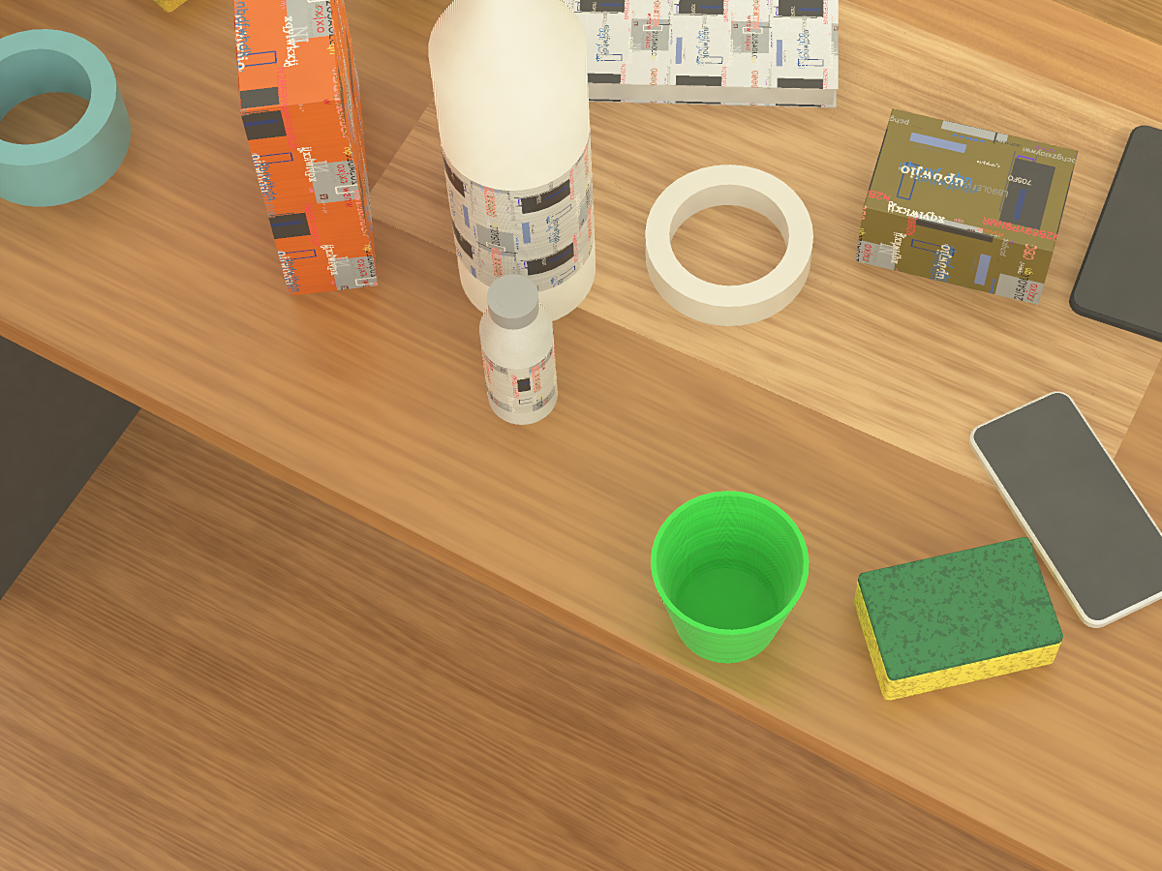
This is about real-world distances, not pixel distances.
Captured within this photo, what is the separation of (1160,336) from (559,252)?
38.0 cm

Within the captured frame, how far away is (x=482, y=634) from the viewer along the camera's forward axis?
2.171m

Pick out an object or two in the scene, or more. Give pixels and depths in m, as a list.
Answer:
- bottle (518,351): 1.383 m
- sponge (957,618): 1.350 m

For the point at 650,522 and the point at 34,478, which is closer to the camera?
the point at 650,522

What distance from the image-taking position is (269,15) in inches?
53.41

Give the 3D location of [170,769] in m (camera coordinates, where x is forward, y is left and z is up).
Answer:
(2.118, 0.369, -0.301)

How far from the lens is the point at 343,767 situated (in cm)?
211.4

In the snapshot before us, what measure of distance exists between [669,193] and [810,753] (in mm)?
760

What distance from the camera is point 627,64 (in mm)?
1558

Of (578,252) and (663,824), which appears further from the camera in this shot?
(663,824)

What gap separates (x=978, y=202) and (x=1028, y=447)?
6.07 inches

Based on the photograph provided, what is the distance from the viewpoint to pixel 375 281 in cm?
150.3

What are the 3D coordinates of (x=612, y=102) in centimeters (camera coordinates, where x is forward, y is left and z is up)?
(157.0, -2.1, 22.3)

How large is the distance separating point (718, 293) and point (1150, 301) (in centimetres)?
27.2

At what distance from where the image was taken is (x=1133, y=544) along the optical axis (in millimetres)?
1401

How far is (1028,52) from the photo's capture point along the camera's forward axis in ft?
5.182

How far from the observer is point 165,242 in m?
1.529
